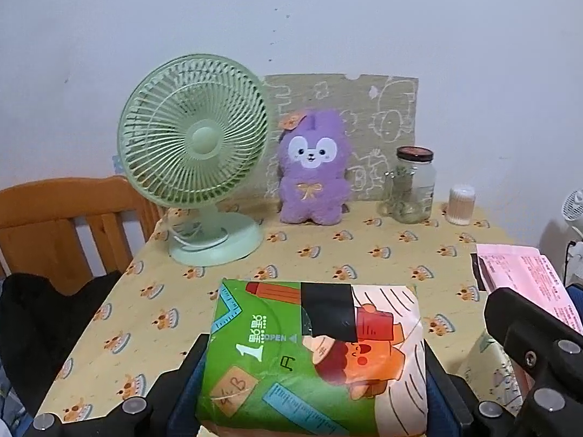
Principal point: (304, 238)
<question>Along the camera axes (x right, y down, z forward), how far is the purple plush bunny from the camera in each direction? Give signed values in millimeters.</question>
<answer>7, -188, 600</answer>
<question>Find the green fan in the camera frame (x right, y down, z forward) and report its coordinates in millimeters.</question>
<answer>-146, -164, 378</answer>
